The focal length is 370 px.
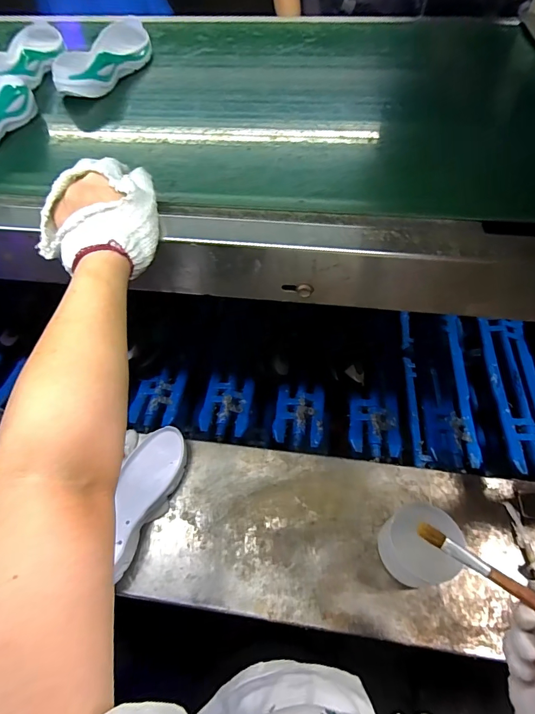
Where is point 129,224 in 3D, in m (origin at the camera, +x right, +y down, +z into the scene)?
(-0.126, -0.121, 0.342)

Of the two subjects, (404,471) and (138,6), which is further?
(138,6)

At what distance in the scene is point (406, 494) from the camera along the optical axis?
0.595 metres

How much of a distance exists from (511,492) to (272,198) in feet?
1.876

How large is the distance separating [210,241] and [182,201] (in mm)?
78

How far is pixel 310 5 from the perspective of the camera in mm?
1154

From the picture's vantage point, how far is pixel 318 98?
21.41 inches

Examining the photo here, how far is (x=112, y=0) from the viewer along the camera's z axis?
113.2 centimetres

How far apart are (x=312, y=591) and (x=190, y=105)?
721 millimetres

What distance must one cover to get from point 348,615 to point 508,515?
0.946 ft

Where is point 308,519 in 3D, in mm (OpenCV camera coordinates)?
(64, 251, 577)

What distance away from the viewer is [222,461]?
0.636 m

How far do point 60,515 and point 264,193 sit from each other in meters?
0.360

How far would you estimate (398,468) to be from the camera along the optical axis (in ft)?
2.031

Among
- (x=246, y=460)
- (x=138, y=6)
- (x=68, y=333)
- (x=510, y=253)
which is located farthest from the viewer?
(x=138, y=6)

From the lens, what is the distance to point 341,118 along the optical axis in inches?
20.07

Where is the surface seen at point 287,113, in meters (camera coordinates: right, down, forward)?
(0.029, -0.345, 0.531)

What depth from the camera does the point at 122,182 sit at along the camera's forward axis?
0.340m

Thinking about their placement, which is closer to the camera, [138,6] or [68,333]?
[68,333]

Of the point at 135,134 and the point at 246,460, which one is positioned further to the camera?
the point at 246,460

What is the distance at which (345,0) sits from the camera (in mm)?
1084

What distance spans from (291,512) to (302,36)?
2.778ft

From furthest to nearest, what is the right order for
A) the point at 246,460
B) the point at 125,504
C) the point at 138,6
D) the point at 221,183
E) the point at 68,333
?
the point at 138,6 → the point at 246,460 → the point at 125,504 → the point at 221,183 → the point at 68,333
